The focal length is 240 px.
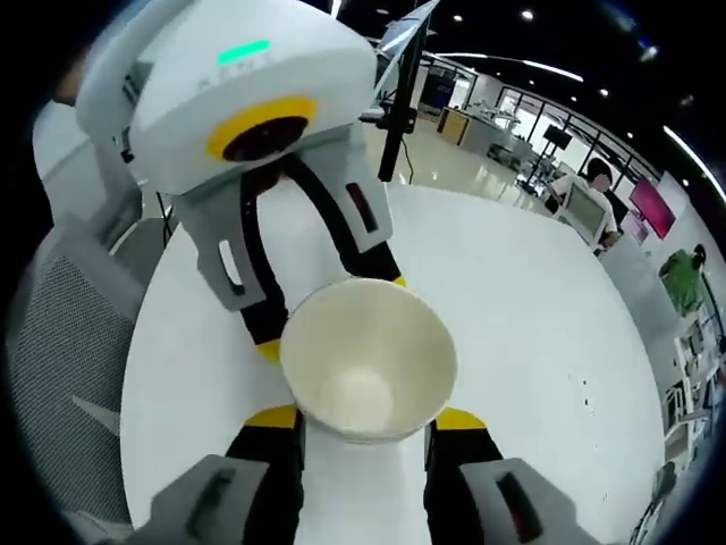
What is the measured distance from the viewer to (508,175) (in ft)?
11.184

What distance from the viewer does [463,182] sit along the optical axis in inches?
98.54

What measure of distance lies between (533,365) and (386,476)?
234 mm

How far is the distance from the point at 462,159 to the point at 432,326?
4055 mm

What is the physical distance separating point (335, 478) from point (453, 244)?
356 millimetres

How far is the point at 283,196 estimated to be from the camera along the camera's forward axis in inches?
14.48

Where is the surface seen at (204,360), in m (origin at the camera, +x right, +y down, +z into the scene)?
(-0.154, 0.068, 0.185)

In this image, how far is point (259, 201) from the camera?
0.353 m

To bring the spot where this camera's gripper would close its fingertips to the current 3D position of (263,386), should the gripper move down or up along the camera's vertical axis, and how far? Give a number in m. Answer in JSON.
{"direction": "down", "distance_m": 0.030}

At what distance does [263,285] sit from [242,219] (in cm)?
3.7

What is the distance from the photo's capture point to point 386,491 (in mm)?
146

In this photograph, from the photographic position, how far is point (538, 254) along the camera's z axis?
42.3cm

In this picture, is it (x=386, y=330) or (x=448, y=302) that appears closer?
(x=386, y=330)

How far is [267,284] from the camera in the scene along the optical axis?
0.393ft

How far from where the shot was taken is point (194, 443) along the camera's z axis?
0.441ft

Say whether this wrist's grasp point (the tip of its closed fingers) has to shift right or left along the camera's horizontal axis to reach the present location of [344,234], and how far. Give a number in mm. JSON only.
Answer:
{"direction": "left", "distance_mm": 22}

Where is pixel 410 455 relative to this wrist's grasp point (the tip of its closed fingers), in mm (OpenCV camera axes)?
(29, 89, 41)

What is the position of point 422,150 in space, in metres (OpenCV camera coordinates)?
(0.856, -2.059, 3.003)

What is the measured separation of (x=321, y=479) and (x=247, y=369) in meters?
0.118

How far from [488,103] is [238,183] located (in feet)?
17.335

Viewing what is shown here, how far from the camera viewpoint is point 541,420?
19.7cm

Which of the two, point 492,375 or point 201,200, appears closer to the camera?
point 201,200

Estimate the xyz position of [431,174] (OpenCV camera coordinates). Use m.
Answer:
(0.768, -1.324, 2.416)

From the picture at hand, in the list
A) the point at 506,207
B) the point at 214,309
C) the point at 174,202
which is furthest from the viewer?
the point at 506,207

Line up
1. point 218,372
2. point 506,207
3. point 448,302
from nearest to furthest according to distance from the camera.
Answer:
1. point 218,372
2. point 448,302
3. point 506,207

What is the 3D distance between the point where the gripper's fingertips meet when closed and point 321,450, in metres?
0.096

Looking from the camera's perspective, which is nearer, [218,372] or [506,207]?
[218,372]
